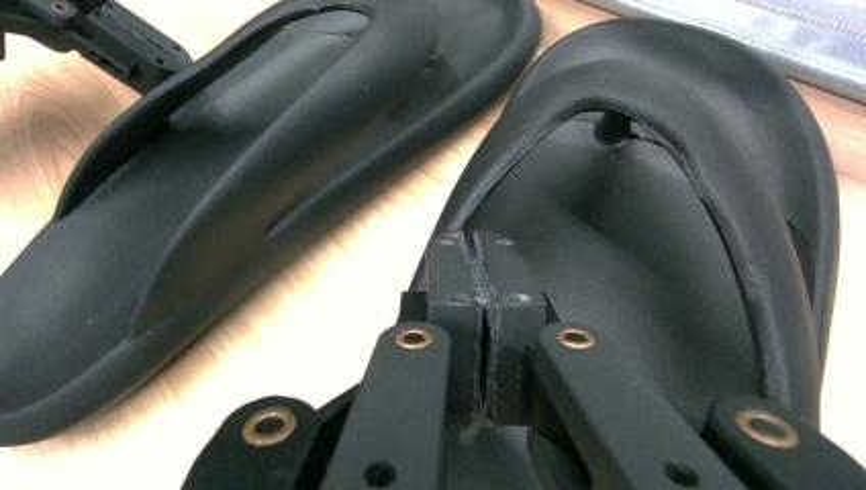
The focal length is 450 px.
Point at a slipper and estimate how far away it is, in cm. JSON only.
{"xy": [266, 139], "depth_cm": 14.3}
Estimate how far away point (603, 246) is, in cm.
15.6
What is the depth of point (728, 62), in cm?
16.3
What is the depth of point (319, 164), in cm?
16.0
